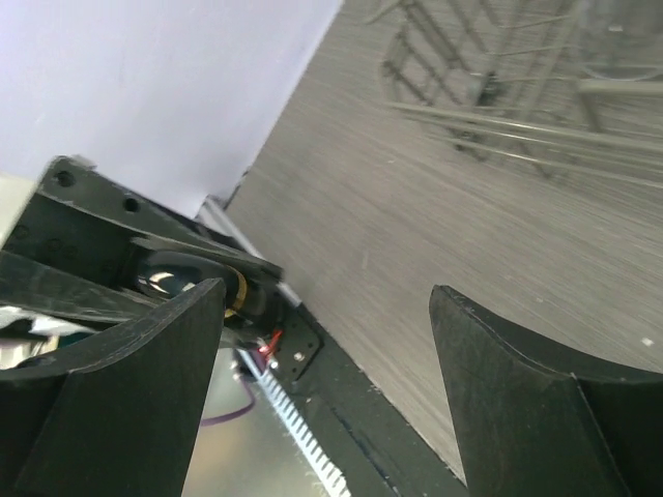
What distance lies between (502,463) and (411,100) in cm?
47.3

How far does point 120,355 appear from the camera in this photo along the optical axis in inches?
3.14

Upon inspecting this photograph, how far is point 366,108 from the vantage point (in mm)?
548

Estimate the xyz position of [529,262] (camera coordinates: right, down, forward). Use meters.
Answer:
(0.178, 0.013, 0.366)

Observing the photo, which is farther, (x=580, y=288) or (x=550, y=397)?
(x=580, y=288)

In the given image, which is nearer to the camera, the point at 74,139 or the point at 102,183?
the point at 102,183

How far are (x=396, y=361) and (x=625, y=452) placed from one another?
384mm

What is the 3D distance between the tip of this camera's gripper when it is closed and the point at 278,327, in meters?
0.409

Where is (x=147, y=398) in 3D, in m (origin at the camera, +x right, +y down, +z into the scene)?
(-0.041, 0.034, 0.090)

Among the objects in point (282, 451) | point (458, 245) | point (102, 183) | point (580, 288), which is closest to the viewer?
point (102, 183)

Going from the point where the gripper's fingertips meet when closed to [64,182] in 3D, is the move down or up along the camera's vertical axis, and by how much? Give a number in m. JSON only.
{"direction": "up", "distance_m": 0.049}

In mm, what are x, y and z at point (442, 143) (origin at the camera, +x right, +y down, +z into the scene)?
(124, -118, 456)

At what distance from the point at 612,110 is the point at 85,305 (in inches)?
16.35

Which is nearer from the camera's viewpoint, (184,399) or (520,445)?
(520,445)

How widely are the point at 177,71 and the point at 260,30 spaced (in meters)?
0.152

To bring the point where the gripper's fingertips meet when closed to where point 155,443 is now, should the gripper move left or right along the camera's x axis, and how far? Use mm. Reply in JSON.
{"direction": "left", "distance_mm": 39}

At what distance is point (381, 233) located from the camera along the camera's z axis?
48.1cm

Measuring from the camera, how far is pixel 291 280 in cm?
56.2

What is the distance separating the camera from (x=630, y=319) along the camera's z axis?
1.011ft

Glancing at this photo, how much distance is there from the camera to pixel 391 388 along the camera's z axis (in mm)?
425

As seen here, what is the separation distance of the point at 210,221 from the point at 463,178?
1.541ft

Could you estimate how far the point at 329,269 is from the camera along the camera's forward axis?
52.0 centimetres

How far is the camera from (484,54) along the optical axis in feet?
1.466

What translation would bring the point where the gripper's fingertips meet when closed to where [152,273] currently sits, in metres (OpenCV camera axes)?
(-0.074, -0.007, 0.024)

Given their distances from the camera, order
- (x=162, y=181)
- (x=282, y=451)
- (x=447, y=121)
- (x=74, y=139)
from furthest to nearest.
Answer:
(x=162, y=181) → (x=74, y=139) → (x=282, y=451) → (x=447, y=121)

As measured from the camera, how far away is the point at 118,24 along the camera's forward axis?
0.549m

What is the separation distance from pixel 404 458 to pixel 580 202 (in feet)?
0.950
